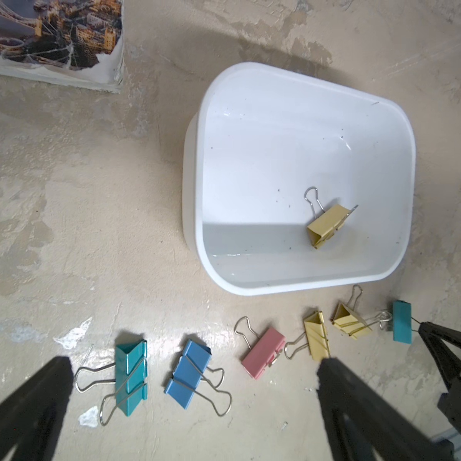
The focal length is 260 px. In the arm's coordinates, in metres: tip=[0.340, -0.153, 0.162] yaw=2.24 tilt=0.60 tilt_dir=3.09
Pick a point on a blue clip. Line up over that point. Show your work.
Blue clip: pixel (188, 373)
Spot straight below the gripper: (129, 281)
Gap right in the image: about 0.050 m
Gap up in the image: about -0.083 m
Image right, in the arm's axes = (cos(yaw), sin(yaw)) = (cos(2.24), sin(2.24)) = (-0.620, 0.784)
Image up, in the arm's axes = (-sin(yaw), cos(yaw)) = (-0.784, -0.620)
Move = gap right * image right + gap up * image up = 0.050 * (-0.620, 0.784) + (-0.083) * (-0.784, -0.620) = (0.034, 0.091) m
New position = tip + move = (0.340, -0.153) + (0.034, 0.091) = (0.374, -0.062) m
Distance to move = sqrt(0.034^2 + 0.091^2) = 0.097 m
Lined up before the move (within 0.02 m)? 0.097 >= 0.02, so no
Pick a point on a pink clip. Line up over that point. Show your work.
Pink clip: pixel (263, 353)
Spot straight below the gripper: (129, 281)
Gap right in the image: about 0.133 m
Gap up in the image: about -0.081 m
Image right, in the arm's axes = (cos(yaw), sin(yaw)) = (cos(2.24), sin(2.24)) = (-0.620, 0.784)
Image up, in the arm's axes = (-sin(yaw), cos(yaw)) = (-0.784, -0.620)
Move = gap right * image right + gap up * image up = 0.133 * (-0.620, 0.784) + (-0.081) * (-0.784, -0.620) = (-0.019, 0.154) m
New position = tip + move = (0.340, -0.153) + (-0.019, 0.154) = (0.321, 0.001) m
Distance to move = sqrt((-0.019)^2 + 0.154^2) = 0.155 m
Lined up before the move (within 0.02 m)? 0.155 >= 0.02, so no
